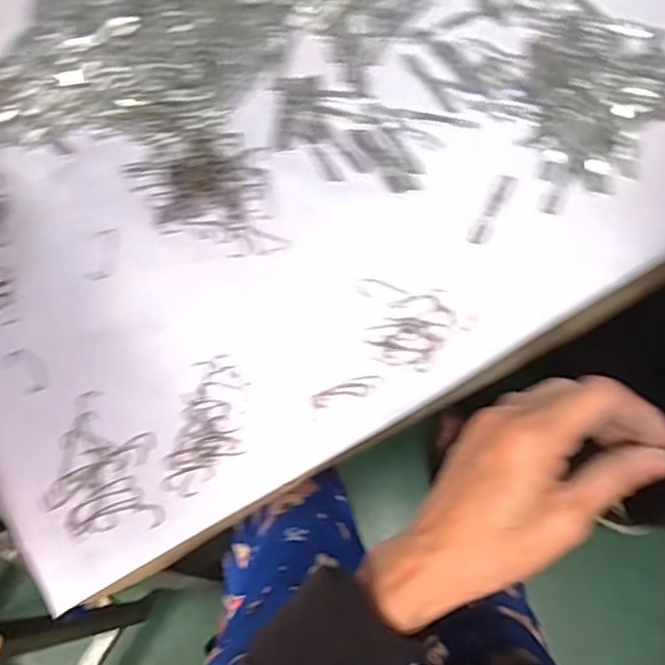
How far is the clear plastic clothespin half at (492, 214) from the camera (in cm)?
52.5
